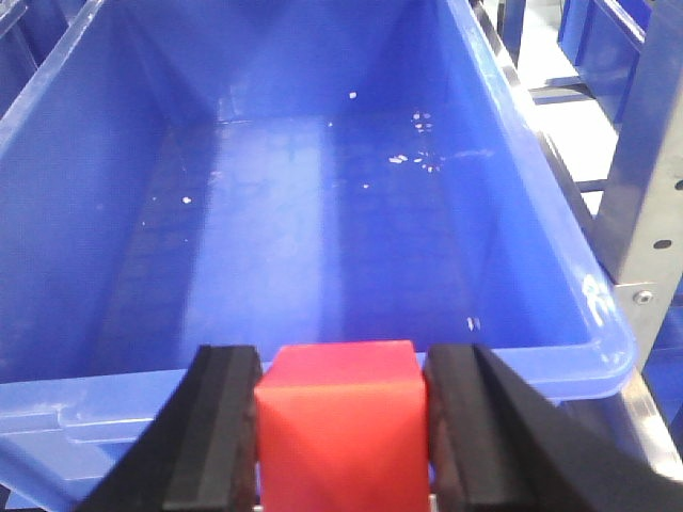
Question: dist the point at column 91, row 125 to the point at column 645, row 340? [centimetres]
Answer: Approximately 49.7 cm.

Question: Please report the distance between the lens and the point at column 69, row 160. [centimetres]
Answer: Estimated at 42.0 cm.

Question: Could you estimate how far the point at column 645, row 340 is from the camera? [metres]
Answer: It's 0.435 m away.

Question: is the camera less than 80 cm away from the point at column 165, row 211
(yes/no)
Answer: yes

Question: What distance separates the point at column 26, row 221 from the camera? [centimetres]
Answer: 35.8 cm or so.

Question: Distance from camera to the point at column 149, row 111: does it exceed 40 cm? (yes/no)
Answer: yes

